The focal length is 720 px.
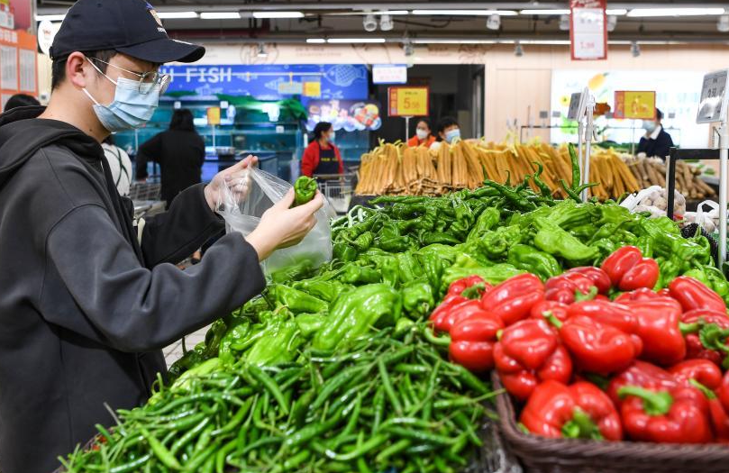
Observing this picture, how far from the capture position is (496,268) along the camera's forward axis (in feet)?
7.71

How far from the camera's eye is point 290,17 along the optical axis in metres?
15.6

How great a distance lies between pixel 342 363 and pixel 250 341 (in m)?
0.43

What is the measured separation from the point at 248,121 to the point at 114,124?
1243cm

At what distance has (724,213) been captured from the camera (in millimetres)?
2584

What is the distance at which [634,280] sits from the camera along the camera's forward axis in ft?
6.68

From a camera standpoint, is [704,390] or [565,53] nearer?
[704,390]

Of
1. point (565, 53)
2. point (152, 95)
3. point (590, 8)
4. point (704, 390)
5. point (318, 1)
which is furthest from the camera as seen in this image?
point (565, 53)

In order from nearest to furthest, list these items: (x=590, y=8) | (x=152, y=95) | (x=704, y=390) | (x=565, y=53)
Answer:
(x=704, y=390) < (x=152, y=95) < (x=590, y=8) < (x=565, y=53)

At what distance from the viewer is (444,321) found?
6.00 feet

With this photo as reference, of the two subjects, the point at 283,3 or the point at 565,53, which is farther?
the point at 565,53

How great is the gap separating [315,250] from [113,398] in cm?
104

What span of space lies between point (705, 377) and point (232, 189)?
1.77 meters

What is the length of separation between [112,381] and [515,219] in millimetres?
1701

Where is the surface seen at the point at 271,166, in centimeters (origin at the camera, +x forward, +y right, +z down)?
(1333, -170, -129)

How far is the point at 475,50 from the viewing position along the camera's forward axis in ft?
51.0

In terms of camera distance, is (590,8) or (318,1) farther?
(318,1)

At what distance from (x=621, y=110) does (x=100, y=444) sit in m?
9.64

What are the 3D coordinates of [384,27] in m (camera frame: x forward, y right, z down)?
(12.26, 0.34, -3.55)

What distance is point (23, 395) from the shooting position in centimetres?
199

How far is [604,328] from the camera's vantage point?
1558mm

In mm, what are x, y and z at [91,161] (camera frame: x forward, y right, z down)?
(2184, -812, -223)

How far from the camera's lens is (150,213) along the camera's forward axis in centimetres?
810
